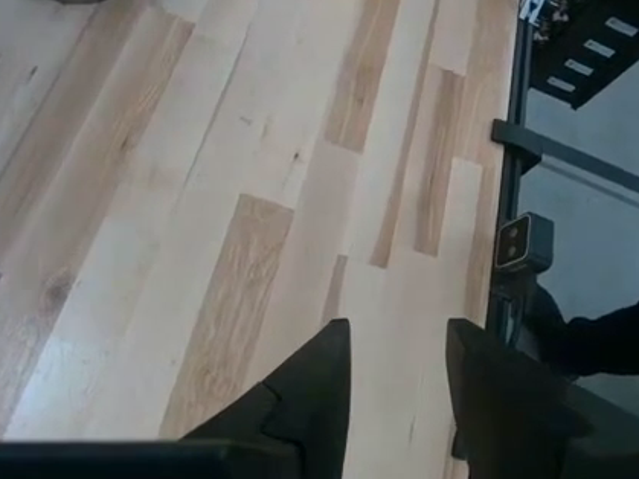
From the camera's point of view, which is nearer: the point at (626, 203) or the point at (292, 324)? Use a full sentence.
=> Checking the point at (626, 203) against the point at (292, 324), the one with less depth is the point at (292, 324).
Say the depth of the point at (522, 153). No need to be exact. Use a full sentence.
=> From the viewpoint of this photo, the point at (522, 153) is 50cm away.
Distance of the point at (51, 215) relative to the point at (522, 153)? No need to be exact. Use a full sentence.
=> Taking depth into account, the point at (522, 153) and the point at (51, 215) are 43cm apart.
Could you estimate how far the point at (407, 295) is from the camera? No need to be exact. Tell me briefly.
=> The camera is separated from the point at (407, 295) by 42cm.
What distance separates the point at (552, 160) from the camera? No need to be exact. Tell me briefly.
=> Measured from the camera, the point at (552, 160) is 164cm away.
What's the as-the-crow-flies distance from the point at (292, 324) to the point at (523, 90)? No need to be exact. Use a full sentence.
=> A string stretched from the point at (292, 324) to the point at (523, 90) would measure 37cm.
